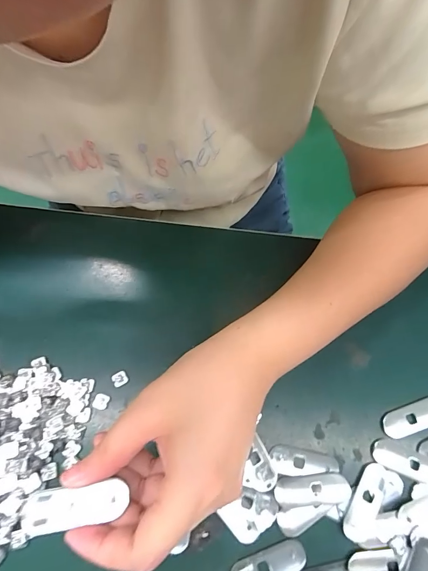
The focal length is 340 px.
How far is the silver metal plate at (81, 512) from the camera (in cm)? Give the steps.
Opposite edges: (20, 519), (130, 496)
True size ≈ 5.6 cm
Size in the image = √((130 - 20)² + (519 - 496)²) = 112 px
Distance from the camera = focal length × true size / size in the image = 340 × 5.6 / 112 = 17.0 cm
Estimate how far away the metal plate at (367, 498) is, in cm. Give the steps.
Opposite edges: (375, 462), (356, 543)
True size ≈ 5.7 cm
Size in the image = √((375 - 356)² + (543 - 462)²) = 83 px
Distance from the camera = focal length × true size / size in the image = 340 × 5.7 / 83 = 23.3 cm
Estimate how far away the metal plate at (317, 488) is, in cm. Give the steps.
Opposite edges: (273, 493), (350, 487)
True size ≈ 5.4 cm
Size in the image = √((350 - 273)² + (493 - 487)²) = 77 px
Distance from the camera = focal length × true size / size in the image = 340 × 5.4 / 77 = 23.8 cm
